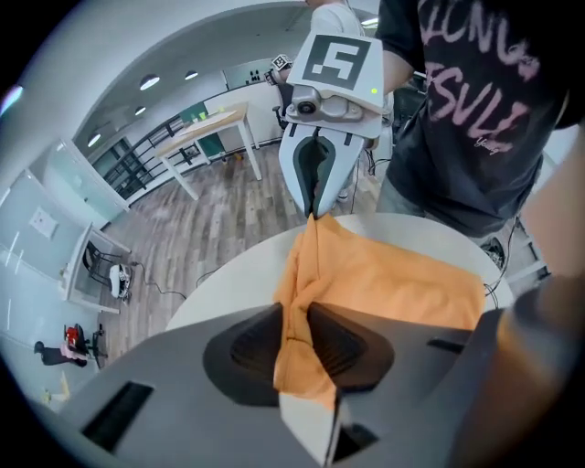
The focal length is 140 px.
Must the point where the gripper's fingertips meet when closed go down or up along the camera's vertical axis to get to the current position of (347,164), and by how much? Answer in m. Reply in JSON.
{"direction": "up", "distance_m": 0.131}

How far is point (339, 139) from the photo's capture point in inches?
5.02

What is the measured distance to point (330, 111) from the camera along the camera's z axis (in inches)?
4.24

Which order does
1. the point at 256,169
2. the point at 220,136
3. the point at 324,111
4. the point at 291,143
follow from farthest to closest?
the point at 220,136 → the point at 256,169 → the point at 291,143 → the point at 324,111

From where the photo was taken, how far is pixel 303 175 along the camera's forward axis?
16.2 centimetres

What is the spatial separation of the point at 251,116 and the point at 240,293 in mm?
2377

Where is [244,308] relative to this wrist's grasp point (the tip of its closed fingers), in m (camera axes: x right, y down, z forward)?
(-0.091, 0.073, 0.107)

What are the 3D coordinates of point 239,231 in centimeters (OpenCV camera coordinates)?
(-48.5, -3.9, 122.5)

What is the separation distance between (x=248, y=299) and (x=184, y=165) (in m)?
3.028

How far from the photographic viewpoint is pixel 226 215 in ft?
4.433

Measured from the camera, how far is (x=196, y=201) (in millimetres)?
1554

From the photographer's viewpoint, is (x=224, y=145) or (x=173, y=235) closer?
(x=173, y=235)

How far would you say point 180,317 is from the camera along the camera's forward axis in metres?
0.211

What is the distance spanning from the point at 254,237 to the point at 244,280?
967 mm

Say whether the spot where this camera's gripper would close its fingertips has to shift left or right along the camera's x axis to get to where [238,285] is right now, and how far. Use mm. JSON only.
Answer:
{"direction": "left", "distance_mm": 108}

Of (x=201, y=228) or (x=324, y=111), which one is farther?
(x=201, y=228)

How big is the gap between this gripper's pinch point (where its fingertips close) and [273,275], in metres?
0.137

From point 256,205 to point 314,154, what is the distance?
49.97 inches

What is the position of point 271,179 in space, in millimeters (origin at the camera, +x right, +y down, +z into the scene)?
(-251, -661, 1533)

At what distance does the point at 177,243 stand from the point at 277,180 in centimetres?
134.1

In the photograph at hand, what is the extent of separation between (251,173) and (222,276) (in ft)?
5.610

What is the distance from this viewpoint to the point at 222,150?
189.9 centimetres

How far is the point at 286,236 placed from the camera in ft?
0.892

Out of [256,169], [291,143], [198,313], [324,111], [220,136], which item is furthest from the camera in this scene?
[220,136]

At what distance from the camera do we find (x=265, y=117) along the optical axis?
166.6 centimetres

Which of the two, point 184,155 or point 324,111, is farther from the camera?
point 184,155

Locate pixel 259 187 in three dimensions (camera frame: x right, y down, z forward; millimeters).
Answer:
(-377, -546, 1487)
